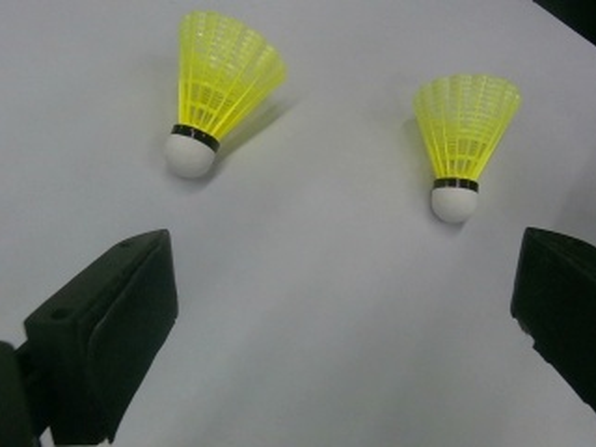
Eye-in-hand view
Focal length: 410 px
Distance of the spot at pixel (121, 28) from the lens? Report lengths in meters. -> 0.263 meters
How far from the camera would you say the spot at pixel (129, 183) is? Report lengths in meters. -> 0.223 meters
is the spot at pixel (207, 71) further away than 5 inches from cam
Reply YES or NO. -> YES
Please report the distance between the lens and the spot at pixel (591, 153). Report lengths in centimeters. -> 30.5 centimeters
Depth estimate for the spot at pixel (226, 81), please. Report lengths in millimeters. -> 213 millimeters
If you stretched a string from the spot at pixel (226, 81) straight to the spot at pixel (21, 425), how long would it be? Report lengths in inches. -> 7.6 inches
